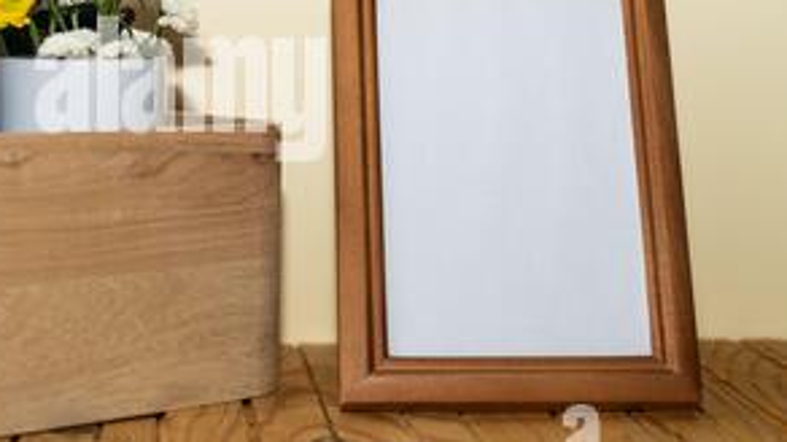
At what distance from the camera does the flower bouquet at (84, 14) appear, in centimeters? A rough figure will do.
The camera is 130cm from the flower bouquet at (84, 14).
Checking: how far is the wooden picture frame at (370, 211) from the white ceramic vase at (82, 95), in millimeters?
I'd say 159mm.
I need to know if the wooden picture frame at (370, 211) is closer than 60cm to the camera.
No.
